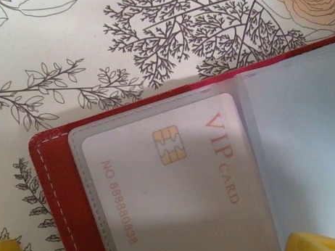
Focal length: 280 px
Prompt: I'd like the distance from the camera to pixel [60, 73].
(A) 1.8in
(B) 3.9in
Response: B

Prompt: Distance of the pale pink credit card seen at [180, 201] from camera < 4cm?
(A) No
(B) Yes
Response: A

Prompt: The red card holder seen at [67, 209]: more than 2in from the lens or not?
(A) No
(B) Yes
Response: B

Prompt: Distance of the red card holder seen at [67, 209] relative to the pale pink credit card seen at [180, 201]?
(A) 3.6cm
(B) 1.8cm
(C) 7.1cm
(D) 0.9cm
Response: A

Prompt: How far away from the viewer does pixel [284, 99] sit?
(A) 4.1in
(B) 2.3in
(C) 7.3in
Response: A

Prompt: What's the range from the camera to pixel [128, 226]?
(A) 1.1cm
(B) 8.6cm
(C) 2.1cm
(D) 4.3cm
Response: B

